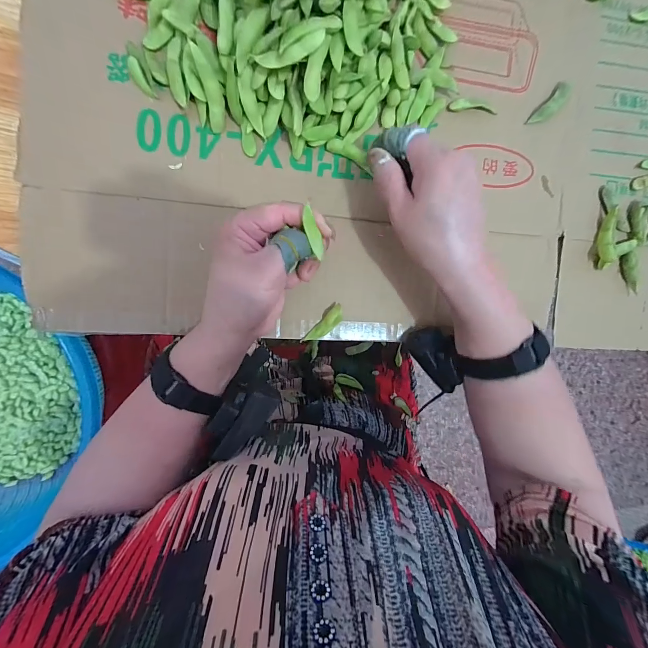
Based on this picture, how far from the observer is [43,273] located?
0.871 feet

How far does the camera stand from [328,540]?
0.744ft

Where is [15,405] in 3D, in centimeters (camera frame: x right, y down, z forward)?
(-42.9, 11.3, 45.4)

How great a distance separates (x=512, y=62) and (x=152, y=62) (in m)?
0.336

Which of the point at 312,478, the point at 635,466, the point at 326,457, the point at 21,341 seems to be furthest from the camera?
the point at 635,466

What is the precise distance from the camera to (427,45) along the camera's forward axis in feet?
1.004

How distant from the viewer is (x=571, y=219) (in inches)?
13.51

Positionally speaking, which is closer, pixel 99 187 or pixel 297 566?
pixel 297 566

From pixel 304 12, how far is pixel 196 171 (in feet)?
0.472

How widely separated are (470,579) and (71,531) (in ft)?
0.892

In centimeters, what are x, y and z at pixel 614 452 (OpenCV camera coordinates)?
(107.7, 47.6, 121.1)

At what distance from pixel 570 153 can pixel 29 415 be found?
2.464 feet

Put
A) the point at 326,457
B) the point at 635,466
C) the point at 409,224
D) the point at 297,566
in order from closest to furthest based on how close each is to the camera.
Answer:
the point at 297,566 < the point at 409,224 < the point at 326,457 < the point at 635,466

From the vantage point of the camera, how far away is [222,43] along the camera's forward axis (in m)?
0.253

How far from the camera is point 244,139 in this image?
289 mm

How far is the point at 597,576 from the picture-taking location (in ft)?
0.683

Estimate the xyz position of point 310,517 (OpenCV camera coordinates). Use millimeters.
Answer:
(-10, 142, 239)

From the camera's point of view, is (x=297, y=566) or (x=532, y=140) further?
(x=532, y=140)

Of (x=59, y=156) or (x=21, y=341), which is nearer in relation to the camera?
(x=59, y=156)

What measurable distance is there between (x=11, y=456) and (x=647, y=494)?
6.056 ft

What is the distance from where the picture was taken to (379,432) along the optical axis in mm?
433

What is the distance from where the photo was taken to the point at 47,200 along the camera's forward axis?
0.864 feet

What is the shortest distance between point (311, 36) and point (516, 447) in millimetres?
371
